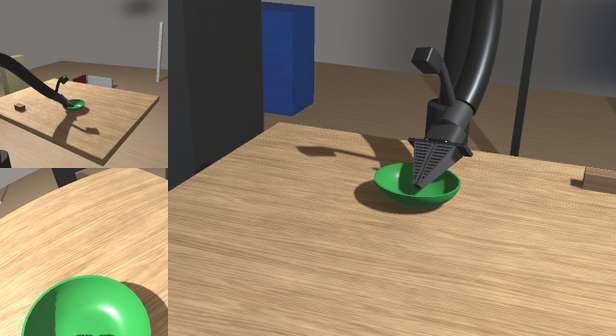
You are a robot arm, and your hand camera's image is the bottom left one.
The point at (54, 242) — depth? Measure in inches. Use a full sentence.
From the viewpoint of this photo, the point at (54, 242) is 10.8 inches away.
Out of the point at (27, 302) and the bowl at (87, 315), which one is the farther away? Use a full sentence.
Comparing the bowl at (87, 315) and the point at (27, 302), the more distant object is the point at (27, 302).
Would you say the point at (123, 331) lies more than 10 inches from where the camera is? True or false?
False
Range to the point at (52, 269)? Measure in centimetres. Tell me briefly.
The point at (52, 269) sits 23.4 centimetres from the camera.
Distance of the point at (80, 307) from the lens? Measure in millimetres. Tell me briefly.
The point at (80, 307) sits 176 millimetres from the camera.
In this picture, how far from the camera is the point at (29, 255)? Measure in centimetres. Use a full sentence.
The z-distance from the camera to the point at (29, 255) is 26.9 centimetres.
